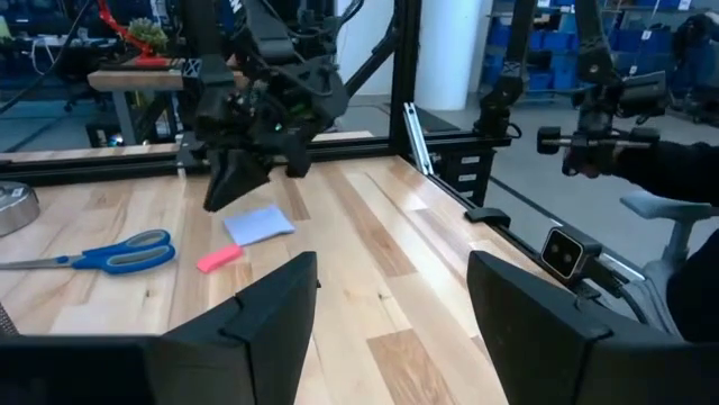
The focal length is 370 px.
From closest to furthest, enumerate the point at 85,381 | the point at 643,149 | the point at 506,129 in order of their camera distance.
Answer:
the point at 85,381, the point at 643,149, the point at 506,129

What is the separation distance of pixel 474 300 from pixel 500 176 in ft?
10.796

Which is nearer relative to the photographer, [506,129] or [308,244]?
[308,244]

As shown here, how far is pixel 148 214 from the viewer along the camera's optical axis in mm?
507

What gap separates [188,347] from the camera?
43 millimetres

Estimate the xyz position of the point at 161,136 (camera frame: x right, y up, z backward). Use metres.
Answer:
(-1.527, 0.529, -2.750)

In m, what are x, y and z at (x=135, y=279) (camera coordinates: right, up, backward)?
(-0.240, -0.078, -0.382)

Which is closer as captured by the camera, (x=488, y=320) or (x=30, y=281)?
(x=488, y=320)

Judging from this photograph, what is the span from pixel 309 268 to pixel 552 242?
390 mm

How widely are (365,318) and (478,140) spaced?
0.611 meters

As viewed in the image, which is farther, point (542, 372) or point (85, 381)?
point (542, 372)

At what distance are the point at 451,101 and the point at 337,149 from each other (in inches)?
170.51

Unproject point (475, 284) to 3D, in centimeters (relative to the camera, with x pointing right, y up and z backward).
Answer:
(3.1, -2.1, -9.9)

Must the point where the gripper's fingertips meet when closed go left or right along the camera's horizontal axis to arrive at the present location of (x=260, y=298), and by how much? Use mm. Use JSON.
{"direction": "left", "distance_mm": 31}

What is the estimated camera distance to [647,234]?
234.4cm

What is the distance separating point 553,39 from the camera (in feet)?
15.326

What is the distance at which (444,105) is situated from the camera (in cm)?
472.7

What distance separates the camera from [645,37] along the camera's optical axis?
173.38 inches

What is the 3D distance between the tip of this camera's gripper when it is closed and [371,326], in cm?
24.5

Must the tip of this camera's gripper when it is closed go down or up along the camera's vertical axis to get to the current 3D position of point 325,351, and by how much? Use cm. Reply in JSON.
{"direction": "down", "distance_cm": 10.4}

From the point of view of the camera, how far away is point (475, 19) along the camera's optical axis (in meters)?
4.335

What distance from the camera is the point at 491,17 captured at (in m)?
4.694

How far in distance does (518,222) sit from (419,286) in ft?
7.602

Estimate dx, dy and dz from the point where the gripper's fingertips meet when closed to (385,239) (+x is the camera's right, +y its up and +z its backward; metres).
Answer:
(0.021, -0.023, -0.363)

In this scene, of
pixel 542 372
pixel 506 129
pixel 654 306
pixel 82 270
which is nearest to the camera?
pixel 542 372

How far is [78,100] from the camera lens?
3.781m

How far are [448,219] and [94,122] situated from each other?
2.577 metres
